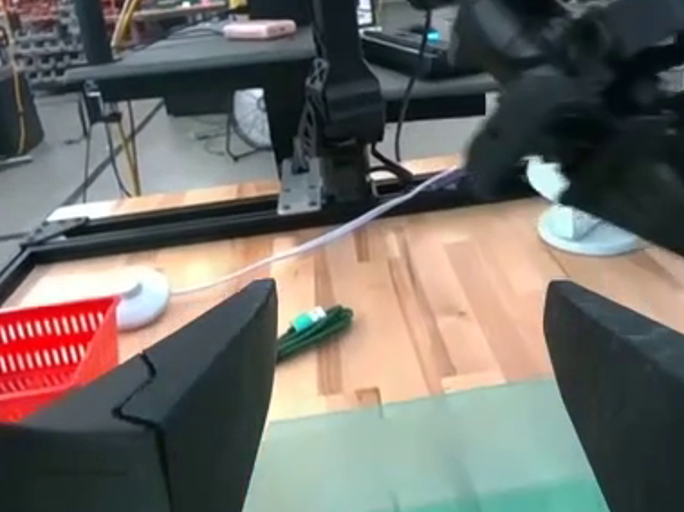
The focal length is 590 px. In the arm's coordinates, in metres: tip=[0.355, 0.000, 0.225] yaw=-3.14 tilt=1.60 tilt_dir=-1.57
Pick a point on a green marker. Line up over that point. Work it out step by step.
Green marker: pixel (316, 330)
Spot straight below the gripper: below the picture
Gap right in the picture ≈ -0.069 m
Gap up in the picture ≈ 0.311 m
Picture right, in the arm's axes = (cos(yaw), sin(yaw)) = (cos(-3.14), sin(-3.14)) = (-1.000, -0.002)
Picture up, in the arm's axes = (-sin(yaw), cos(yaw)) = (0.002, -1.000)
Move = gap right × picture right + gap up × picture up = -0.069 × (-1.000, -0.002) + 0.311 × (0.002, -1.000) = (0.070, -0.311) m
Target = tip + move = (0.355, 0.000) + (0.070, -0.311) = (0.425, -0.311) m
Length of the move = √(0.070² + (-0.311)²) = 0.319 m
Already lined up (within 0.02 m)? 0.319 ≥ 0.02, so no
